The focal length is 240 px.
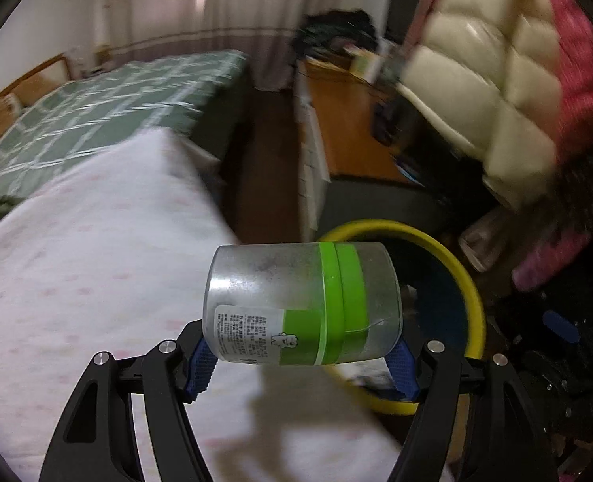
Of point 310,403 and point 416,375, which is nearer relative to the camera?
point 416,375

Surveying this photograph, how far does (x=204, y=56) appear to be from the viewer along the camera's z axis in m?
1.346

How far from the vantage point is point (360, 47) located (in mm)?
1380

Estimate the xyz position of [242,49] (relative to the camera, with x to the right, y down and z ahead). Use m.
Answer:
(-0.591, -2.068, 1.986)

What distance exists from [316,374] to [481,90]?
0.401 meters

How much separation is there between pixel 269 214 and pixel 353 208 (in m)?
0.735

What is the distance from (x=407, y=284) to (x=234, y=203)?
3.791 ft

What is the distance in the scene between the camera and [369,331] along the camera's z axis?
7.7cm

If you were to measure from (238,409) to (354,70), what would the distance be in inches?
68.68

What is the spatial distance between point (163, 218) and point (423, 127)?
0.595m

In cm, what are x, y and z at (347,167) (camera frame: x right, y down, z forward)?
(13.0, -18.8, 59.6)

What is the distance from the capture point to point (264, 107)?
2.160m

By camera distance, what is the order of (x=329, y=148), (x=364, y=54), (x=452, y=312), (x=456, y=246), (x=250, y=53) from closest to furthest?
(x=452, y=312), (x=456, y=246), (x=329, y=148), (x=364, y=54), (x=250, y=53)

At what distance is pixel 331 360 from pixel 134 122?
0.911 m

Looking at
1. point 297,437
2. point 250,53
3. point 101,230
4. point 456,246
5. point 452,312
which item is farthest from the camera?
point 250,53

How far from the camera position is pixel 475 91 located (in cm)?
23.1

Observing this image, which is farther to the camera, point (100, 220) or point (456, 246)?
point (456, 246)

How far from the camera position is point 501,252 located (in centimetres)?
29.4

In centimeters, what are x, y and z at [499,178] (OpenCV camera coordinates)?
(27.8, -8.4, 23.9)

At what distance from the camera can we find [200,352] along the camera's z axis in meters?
0.076

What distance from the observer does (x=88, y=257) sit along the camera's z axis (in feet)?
0.543

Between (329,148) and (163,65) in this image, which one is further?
(163,65)

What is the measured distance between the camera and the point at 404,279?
339mm
